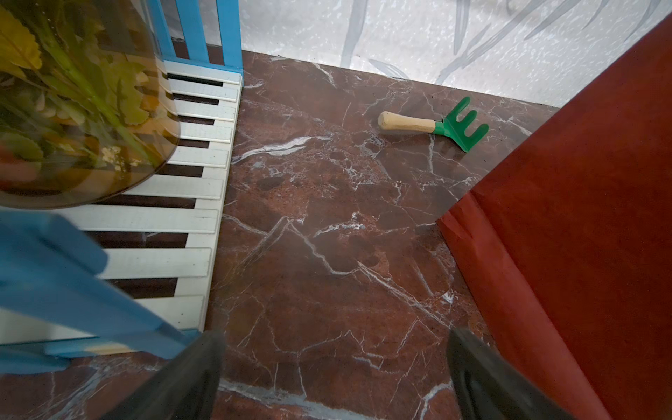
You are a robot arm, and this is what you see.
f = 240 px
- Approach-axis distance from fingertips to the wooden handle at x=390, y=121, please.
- approximately 0.264 m
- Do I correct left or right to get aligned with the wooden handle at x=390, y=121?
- right
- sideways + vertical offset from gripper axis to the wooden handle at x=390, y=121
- 0.074 m right / 0.044 m up
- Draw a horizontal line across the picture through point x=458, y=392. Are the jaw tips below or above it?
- above
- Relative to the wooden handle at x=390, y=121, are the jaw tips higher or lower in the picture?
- lower
